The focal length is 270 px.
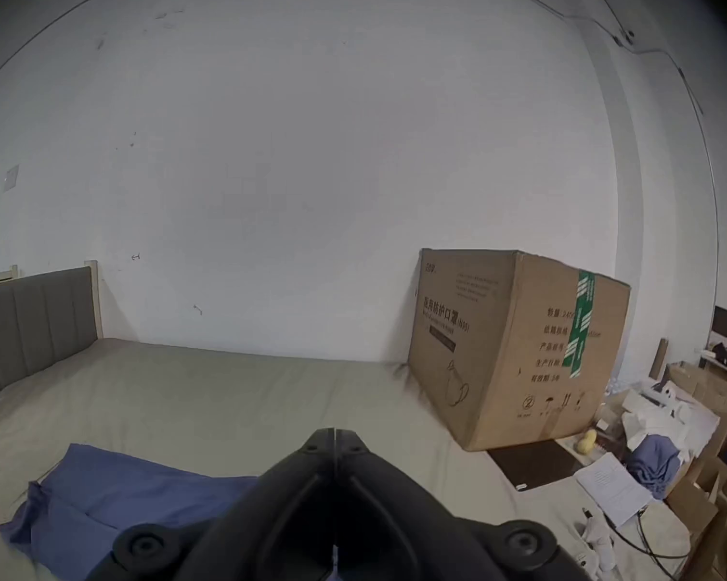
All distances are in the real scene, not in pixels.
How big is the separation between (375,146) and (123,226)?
117.1cm

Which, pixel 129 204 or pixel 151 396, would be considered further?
pixel 129 204

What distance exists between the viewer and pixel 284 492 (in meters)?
0.061

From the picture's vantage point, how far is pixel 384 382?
94.9 cm

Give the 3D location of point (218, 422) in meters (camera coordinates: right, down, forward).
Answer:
(-0.356, 0.326, 0.561)

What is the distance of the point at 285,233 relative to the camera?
3.413 feet

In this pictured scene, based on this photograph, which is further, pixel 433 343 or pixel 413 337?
pixel 413 337

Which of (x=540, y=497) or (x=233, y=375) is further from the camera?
(x=233, y=375)

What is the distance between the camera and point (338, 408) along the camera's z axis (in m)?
0.736

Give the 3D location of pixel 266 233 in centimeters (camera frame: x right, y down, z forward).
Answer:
(-38.1, -23.4, 102.7)

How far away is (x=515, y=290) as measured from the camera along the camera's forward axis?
53.7cm

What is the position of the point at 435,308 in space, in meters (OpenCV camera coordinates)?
(0.254, 0.058, 0.939)

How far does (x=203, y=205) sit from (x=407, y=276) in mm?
898

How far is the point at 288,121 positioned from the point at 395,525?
48.47 inches

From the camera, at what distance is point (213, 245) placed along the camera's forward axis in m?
0.997

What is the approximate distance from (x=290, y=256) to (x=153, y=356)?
0.697m

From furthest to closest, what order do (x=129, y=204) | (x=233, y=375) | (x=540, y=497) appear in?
(x=129, y=204)
(x=233, y=375)
(x=540, y=497)

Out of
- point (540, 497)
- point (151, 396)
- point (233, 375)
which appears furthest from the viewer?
point (233, 375)

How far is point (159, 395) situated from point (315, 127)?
112.2 cm

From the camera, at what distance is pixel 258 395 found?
0.737m

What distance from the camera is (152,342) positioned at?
99.3 centimetres

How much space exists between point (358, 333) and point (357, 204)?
53.2 centimetres

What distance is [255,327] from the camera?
106.8 cm
